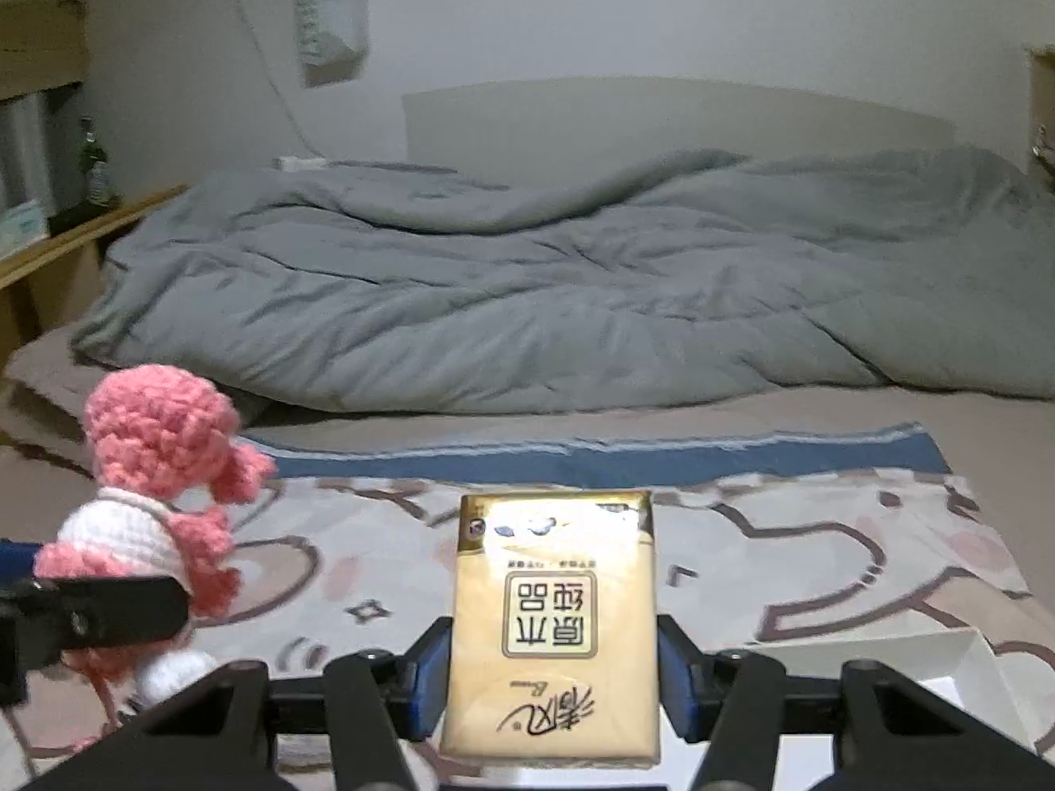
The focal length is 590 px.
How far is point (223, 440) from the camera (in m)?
0.16
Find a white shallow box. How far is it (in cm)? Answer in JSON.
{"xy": [953, 664], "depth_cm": 33.0}
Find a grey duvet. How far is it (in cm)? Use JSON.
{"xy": [702, 274], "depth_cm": 71.6}
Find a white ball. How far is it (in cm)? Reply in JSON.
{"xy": [165, 674], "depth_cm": 12.2}
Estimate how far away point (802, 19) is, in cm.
81.5
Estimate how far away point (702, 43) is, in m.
0.88
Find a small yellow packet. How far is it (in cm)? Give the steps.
Position in the image: (552, 664)
Endpoints: (453, 628), (655, 628)
Apparent size = 655 − 453 = 202 px
Physical size ≈ 4.4 cm
Distance from the camera = focal length × physical size / apparent size = 590 × 4.4 / 202 = 12.9 cm
